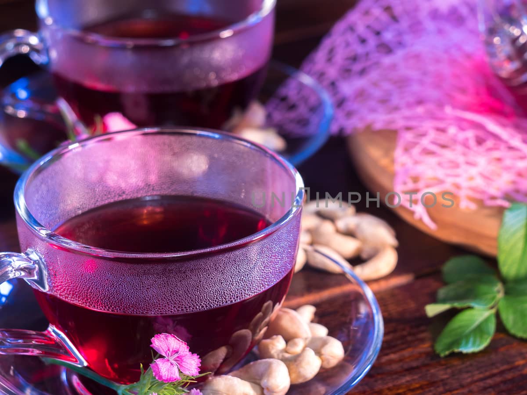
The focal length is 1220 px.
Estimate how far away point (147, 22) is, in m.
0.541
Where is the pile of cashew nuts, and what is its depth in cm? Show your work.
Position in the image: (282, 357)
Edge pixels: (203, 394), (328, 331)
Size in the image = √((328 − 203)² + (394 − 331)²) = 140 px
Physical size ≈ 4.4 cm
Distance = focal length × physical size ÷ size in the image = 1220 × 4.4 ÷ 140 = 38.3 cm
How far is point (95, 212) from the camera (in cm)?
38.7
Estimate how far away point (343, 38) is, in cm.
62.6
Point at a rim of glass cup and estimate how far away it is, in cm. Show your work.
Position in the image: (149, 256)
Edge pixels: (14, 199), (303, 188)
Size in the image = √((303 − 14)² + (199 − 188)²) = 289 px
Physical size ≈ 8.5 cm
Distance = focal length × physical size ÷ size in the image = 1220 × 8.5 ÷ 289 = 35.9 cm
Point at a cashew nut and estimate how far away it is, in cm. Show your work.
Position in the image: (367, 229)
Edge pixels: (336, 220), (397, 239)
Size in the image = √((397 − 336)² + (239 − 220)²) = 64 px
Physical size ≈ 2.5 cm
Distance = focal length × physical size ÷ size in the image = 1220 × 2.5 ÷ 64 = 47.7 cm
